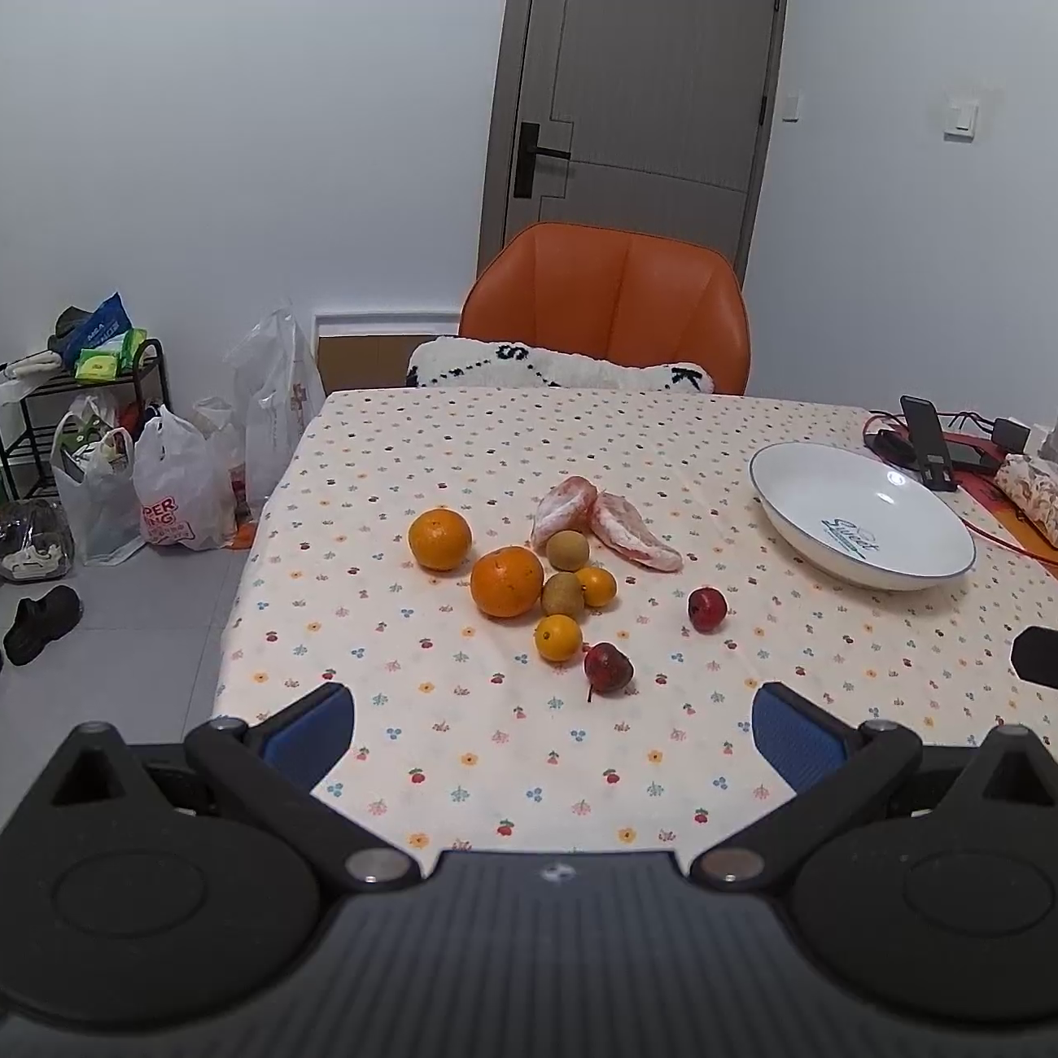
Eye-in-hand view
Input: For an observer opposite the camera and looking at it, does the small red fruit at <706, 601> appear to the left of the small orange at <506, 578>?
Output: Yes.
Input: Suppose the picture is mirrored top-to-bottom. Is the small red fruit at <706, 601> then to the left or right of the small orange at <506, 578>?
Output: Right.
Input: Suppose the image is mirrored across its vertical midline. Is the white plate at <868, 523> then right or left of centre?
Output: Left.
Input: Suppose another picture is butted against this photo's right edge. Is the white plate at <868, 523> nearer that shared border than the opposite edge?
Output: Yes.
